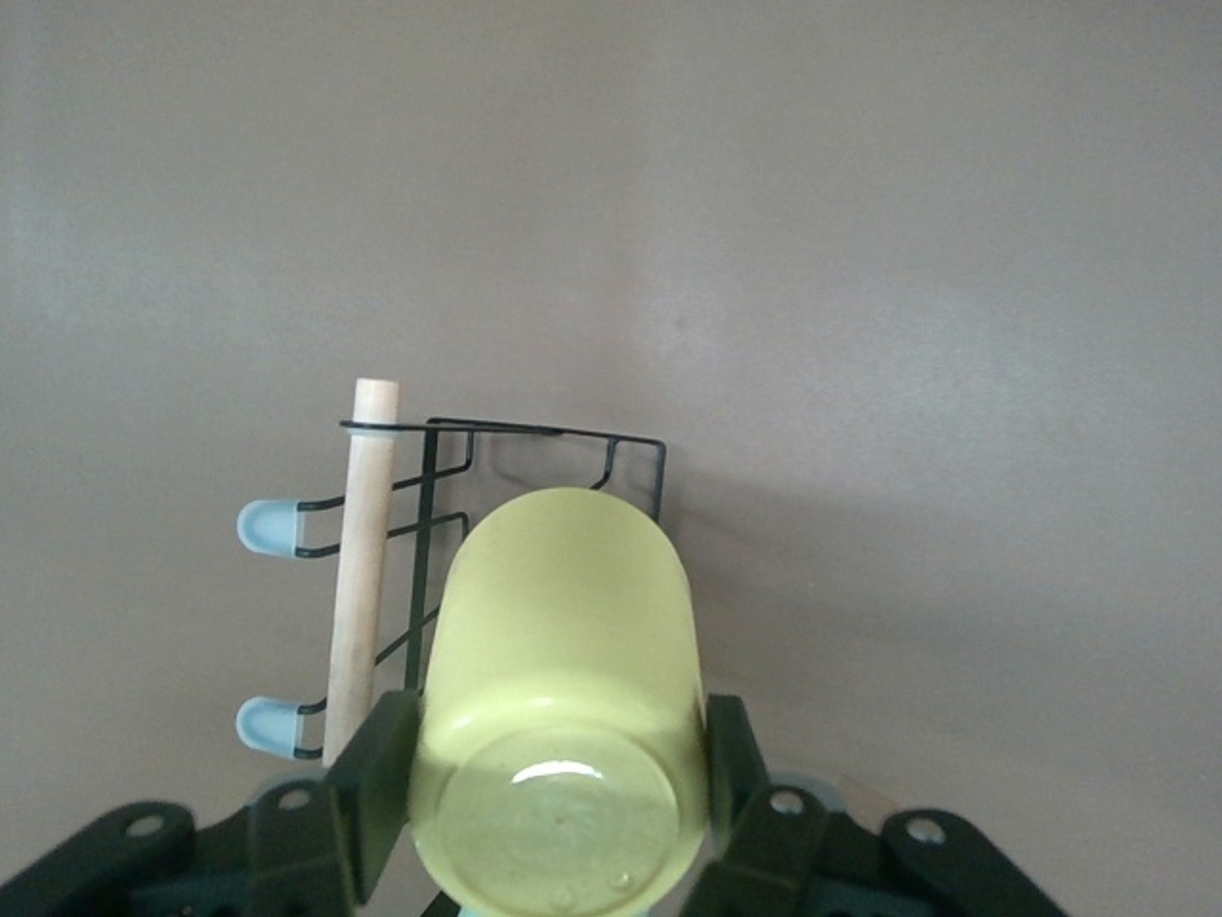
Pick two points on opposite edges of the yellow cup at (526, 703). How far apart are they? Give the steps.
Actual span ≈ 5.5 cm
Edge pixels: (424, 703), (701, 703)
Span in pixels = 701 − 424 = 277 px
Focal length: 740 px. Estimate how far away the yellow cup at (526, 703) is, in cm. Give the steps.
Depth = focal length × actual span ÷ span in pixels = 740 × 5.5 ÷ 277 = 14.7 cm
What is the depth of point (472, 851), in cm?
13.7
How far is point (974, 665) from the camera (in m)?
0.35
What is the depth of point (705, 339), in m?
0.38
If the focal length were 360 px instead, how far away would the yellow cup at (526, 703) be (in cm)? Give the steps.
Depth = focal length × actual span ÷ span in pixels = 360 × 5.5 ÷ 277 = 7.1 cm
